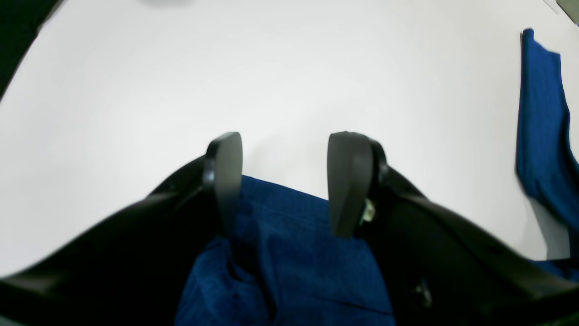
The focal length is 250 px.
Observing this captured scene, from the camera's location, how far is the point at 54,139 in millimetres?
174

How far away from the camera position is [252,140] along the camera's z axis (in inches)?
8.47

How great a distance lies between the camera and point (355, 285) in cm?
20.1

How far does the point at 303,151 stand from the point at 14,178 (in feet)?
0.68

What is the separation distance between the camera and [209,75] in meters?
0.22

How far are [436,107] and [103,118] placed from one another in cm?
33.1

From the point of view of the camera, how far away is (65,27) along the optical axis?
0.641 feet

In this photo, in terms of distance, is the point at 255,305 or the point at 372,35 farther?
the point at 372,35

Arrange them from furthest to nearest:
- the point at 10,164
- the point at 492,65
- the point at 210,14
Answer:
the point at 492,65 → the point at 210,14 → the point at 10,164

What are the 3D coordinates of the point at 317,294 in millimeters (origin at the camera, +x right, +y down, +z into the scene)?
(18, 100, 190)

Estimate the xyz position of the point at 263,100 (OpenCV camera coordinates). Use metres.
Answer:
(-0.028, -0.060, 0.228)

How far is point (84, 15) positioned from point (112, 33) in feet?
0.09

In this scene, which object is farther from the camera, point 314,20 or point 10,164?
point 314,20

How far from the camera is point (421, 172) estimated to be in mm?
257

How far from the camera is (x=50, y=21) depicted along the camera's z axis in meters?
0.19

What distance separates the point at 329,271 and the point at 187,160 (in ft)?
0.47

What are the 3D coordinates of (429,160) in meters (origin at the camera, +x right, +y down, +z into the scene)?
(0.146, -0.005, 0.265)

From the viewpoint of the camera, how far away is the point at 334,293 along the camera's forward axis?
0.637 ft

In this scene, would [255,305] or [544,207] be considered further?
[544,207]

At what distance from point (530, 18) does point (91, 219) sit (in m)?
0.67

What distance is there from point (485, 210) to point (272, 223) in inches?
9.32

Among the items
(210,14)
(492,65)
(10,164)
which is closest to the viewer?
(10,164)

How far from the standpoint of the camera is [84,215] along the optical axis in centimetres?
16.7
